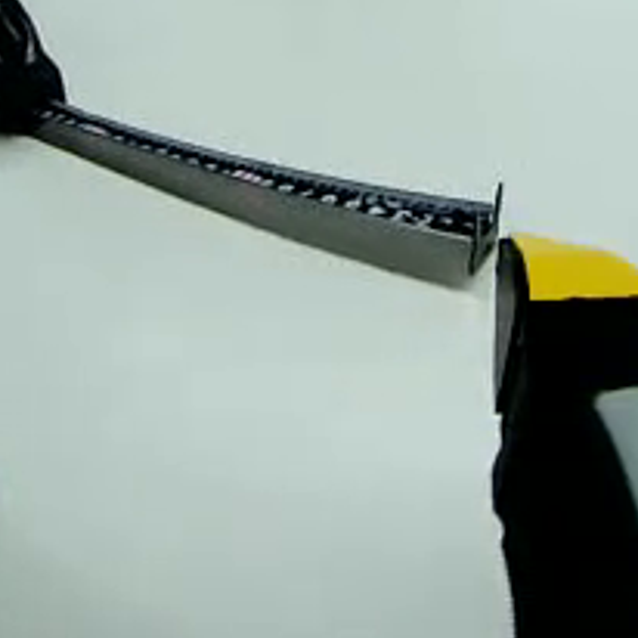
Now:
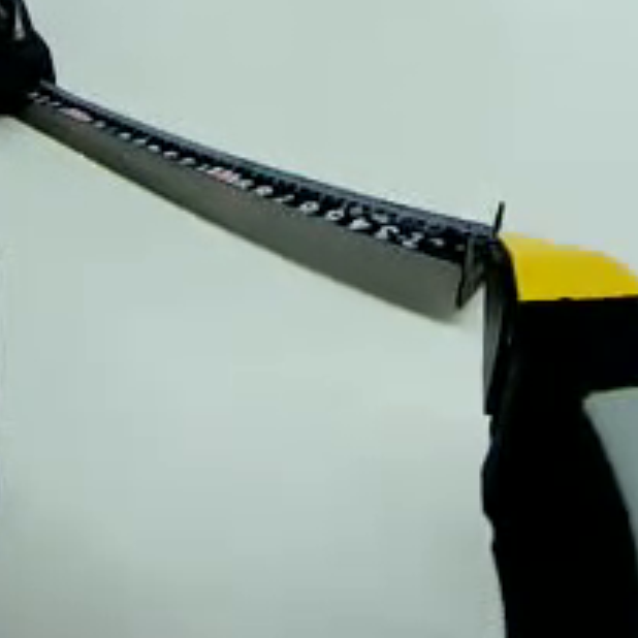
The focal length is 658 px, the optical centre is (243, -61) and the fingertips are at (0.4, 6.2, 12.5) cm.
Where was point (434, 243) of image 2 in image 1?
[444, 222]
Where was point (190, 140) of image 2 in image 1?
[209, 148]
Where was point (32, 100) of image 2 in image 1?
[46, 119]
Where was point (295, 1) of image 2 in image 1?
[288, 17]
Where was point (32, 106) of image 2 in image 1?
[47, 125]
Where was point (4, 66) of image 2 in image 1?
[17, 88]
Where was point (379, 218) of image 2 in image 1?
[393, 204]
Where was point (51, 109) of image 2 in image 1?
[67, 127]
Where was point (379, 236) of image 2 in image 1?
[394, 220]
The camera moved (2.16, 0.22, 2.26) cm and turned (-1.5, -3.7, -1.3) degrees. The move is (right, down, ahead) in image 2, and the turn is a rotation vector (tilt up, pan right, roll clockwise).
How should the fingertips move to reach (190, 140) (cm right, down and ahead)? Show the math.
Match in image 1: (209, 148)
Lens distortion: small
With the camera's turn undone = (209, 148) rotated by (1.5, 3.7, 1.3) degrees = (247, 129)
Shift in x = 247 - 190 = 57 px
Pixels from centre = 247 - 243 = 4 px
Depth = (focal length * move right - pixels from centre * move ahead) / shift = (658 * 2.16 - 4 * 2.26) / 57 = (1421.28 - 9.04) / 57 = 1412.24 / 57 = 24.8 cm
Right of the camera: about -2.1 cm
Down from the camera: about 7.8 cm
Offset = (right, down, depth) - fingertips = (-2.1, 7.8, 24.8) - (0.4, 6.2, 12.5) = (-2.5, 1.6, 12.3) cm
Between the fingers? no
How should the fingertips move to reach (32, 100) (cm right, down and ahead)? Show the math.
Match in image 1: (46, 119)
Lens distortion: noticeable, but triangulation still works here
With the camera's turn undone = (46, 119) rotated by (1.5, 3.7, 1.3) degrees = (89, 94)
Shift in x = 89 - 32 = 57 px
Pixels from centre = 89 - 243 = -154 px
Depth = (focal length * move right - pixels from centre * move ahead) / shift = (658 * 2.16 - (-154) * 2.26) / 57 = (1421.28 - (-348.04)) / 57 = 1769.32 / 57 = 31.0 cm
Right of the camera: about -10.6 cm
Down from the camera: about 8.1 cm
Offset = (right, down, depth) - fingertips = (-10.6, 8.1, 31.0) - (0.4, 6.2, 12.5) = (-11.0, 1.9, 18.5) cm
Between the fingers? no
